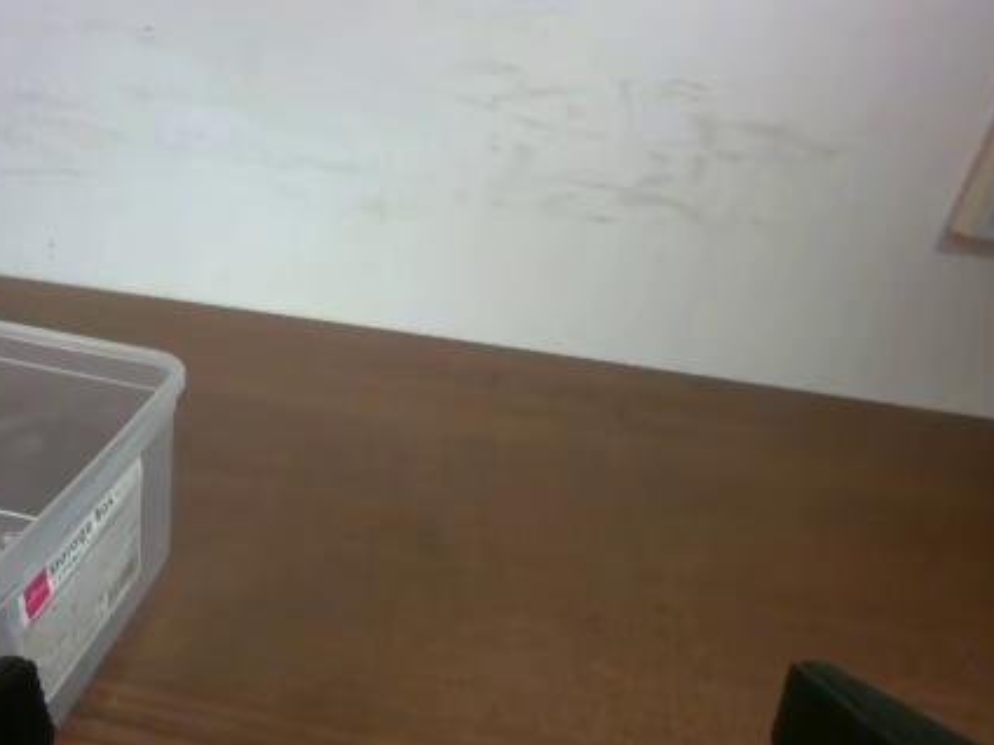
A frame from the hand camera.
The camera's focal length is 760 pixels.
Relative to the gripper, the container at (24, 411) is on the left.
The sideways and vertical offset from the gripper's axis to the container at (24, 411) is 17.6 cm left and 6.8 cm down.
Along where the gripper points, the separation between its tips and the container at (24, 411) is 24.0 cm.
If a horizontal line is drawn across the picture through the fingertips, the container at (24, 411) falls above it.
